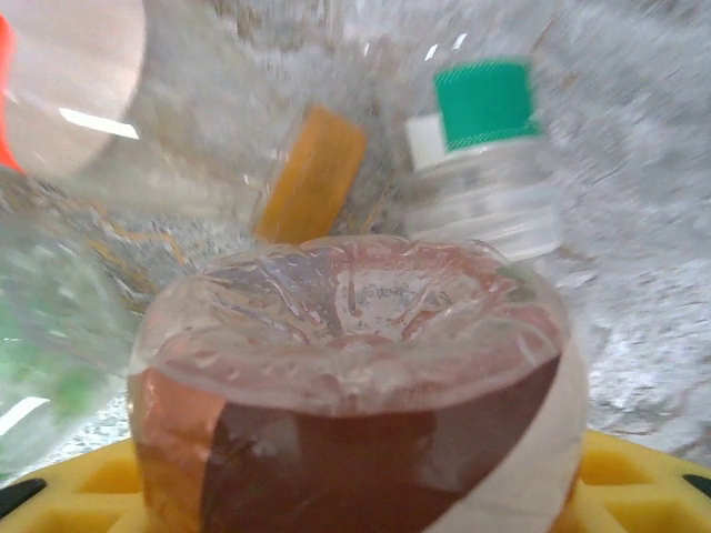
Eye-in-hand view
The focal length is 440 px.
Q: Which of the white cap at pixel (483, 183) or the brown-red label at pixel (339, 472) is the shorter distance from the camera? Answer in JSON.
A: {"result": "brown-red label"}
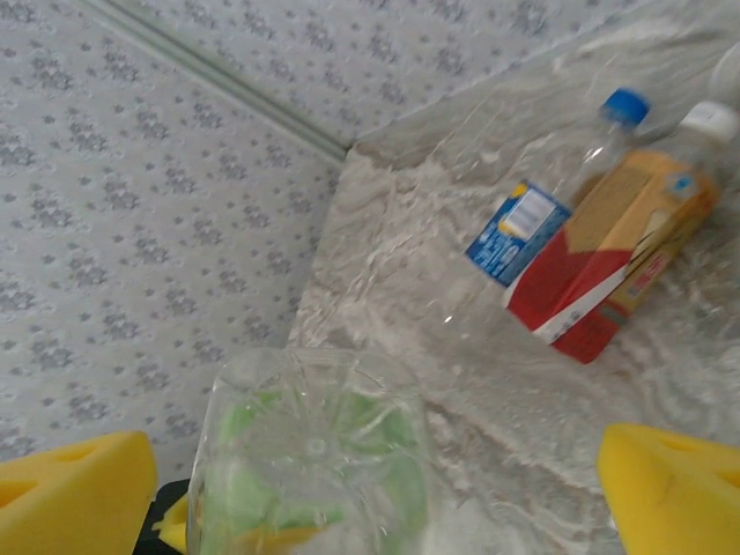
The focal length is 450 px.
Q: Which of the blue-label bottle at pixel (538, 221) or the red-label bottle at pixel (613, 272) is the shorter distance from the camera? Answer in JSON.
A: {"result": "red-label bottle"}
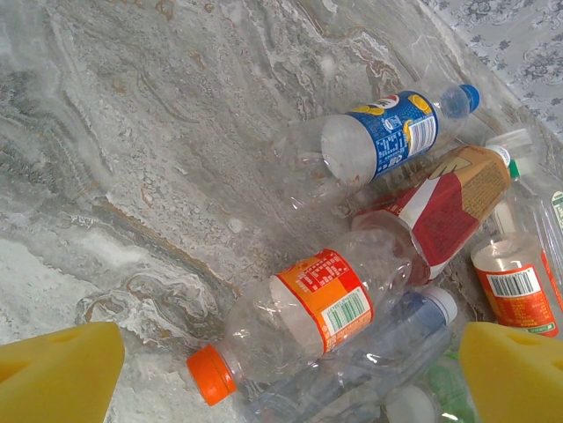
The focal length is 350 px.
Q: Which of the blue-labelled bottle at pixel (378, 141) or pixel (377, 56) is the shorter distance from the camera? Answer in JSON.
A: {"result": "blue-labelled bottle at pixel (378, 141)"}
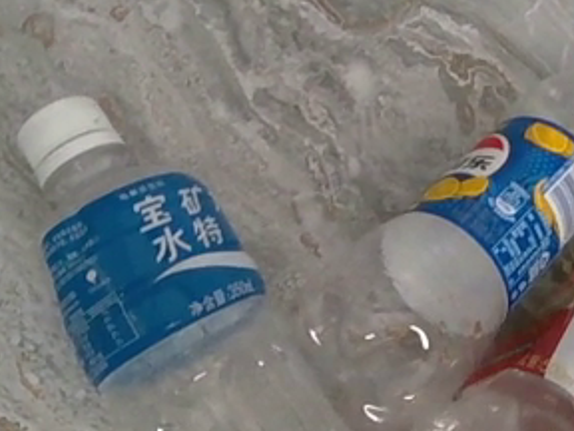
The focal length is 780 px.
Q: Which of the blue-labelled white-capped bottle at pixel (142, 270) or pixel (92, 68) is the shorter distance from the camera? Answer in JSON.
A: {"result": "blue-labelled white-capped bottle at pixel (142, 270)"}
